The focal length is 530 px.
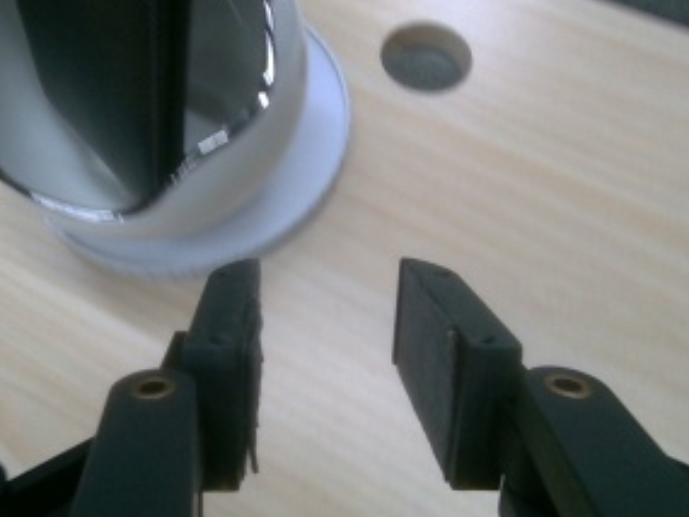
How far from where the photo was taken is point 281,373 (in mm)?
225

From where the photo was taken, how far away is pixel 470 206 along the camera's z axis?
0.860 feet

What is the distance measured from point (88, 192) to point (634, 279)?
9.55 inches

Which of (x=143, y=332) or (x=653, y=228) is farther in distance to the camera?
(x=653, y=228)

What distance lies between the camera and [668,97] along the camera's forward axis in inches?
11.63

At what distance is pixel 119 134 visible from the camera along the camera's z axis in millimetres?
175

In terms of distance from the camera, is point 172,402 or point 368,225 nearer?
point 172,402

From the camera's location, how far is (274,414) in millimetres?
219

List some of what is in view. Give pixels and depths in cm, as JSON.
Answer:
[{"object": "shiny metal cup", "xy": [131, 107], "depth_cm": 16.1}]

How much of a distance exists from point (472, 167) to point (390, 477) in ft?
0.49

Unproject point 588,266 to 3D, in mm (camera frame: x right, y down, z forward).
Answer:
(111, 4, 256)

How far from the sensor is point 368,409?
0.731 feet

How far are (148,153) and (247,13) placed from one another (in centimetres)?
5.8

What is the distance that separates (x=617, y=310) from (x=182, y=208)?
0.20m

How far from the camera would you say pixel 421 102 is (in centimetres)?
28.2

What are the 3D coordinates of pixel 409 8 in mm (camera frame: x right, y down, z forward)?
(36, -142, 305)

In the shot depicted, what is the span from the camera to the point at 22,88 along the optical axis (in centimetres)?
20.2

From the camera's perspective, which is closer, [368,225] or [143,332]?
[143,332]
